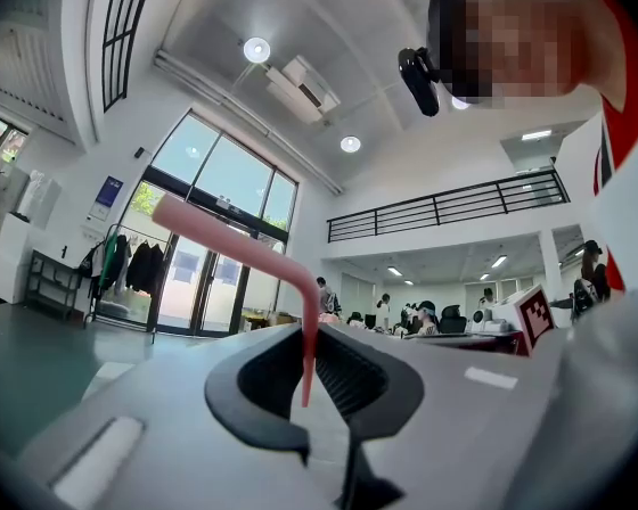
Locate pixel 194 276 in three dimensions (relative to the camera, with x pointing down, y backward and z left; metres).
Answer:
(0.422, -2.709, 2.265)

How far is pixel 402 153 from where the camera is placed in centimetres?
430.9

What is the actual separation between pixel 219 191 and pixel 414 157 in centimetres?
509.1

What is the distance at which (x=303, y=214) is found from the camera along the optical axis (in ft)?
15.176

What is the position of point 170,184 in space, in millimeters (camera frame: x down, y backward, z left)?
(-1208, -2295, 2643)

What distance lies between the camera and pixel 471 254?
3814 mm

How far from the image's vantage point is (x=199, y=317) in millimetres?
2723

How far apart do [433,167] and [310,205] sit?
11.597ft

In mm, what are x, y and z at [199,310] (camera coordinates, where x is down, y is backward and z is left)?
(1066, -2738, 2185)

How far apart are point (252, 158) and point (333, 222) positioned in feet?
9.813

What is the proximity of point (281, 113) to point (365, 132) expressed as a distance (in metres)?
2.503

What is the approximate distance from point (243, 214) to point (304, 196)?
6.271 ft

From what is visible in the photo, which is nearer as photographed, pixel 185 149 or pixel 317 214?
pixel 185 149

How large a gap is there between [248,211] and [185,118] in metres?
2.560

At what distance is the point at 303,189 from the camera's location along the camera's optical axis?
4.680m

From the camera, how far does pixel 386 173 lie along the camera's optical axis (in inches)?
178.26

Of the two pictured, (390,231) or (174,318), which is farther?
(390,231)

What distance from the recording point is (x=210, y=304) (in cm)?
290.9

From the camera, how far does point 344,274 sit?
6.113 metres

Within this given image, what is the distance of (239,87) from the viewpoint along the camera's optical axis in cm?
277.8

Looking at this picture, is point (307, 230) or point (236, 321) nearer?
point (236, 321)

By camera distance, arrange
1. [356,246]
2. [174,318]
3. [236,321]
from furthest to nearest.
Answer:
1. [356,246]
2. [236,321]
3. [174,318]

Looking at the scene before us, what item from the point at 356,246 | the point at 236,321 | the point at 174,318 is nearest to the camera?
the point at 174,318
